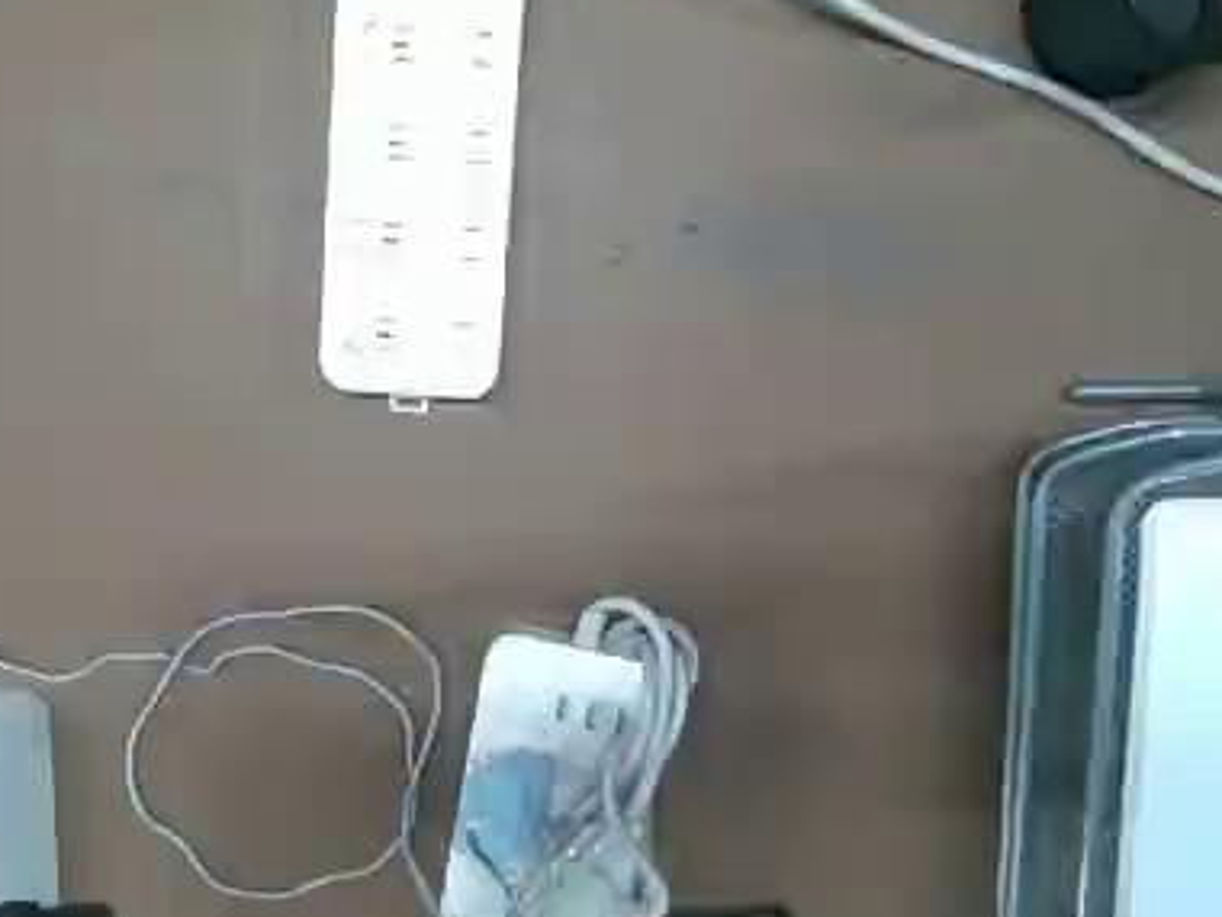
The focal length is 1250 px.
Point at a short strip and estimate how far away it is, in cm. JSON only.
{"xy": [580, 719], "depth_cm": 57.1}
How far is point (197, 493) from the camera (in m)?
0.594
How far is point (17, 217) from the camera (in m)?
0.574
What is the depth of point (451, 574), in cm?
59.8
